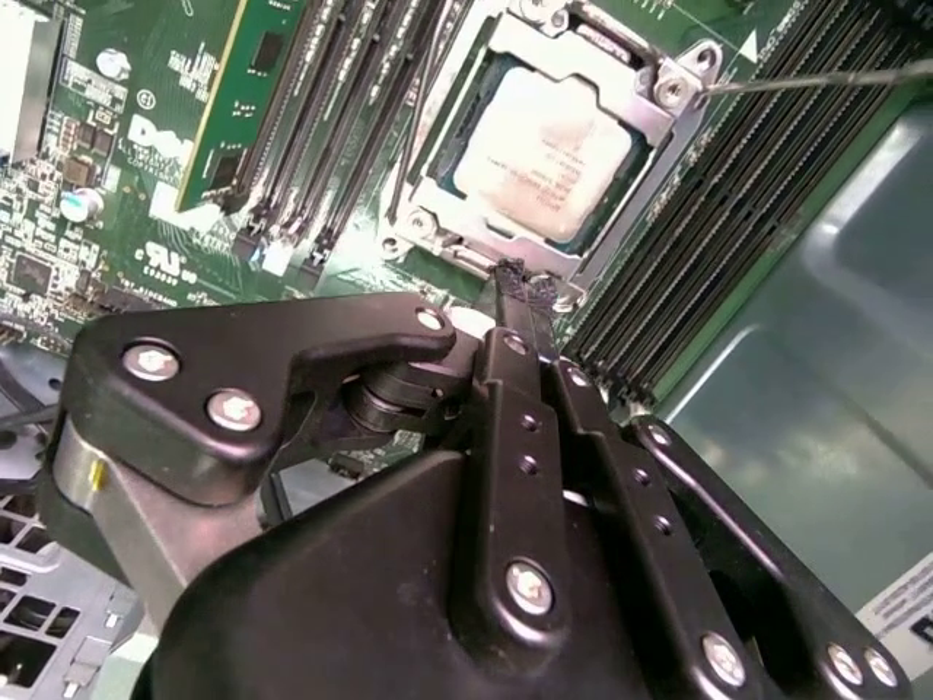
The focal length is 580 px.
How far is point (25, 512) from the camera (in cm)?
22.2
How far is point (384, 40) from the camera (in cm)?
16.0
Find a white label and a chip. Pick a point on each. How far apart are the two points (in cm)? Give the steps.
White label: at (898, 616), depth ≈ 12.0 cm
Chip: at (545, 152), depth ≈ 17.0 cm
Difference across the image ≈ 13.2 cm
Depth difference = 17.0 − 12.0 = 5.0 cm
Straight-line distance = √(difference across the image² + depth difference²) = √(13.2² + 5.0²) = 14.1 cm
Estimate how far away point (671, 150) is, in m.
0.18
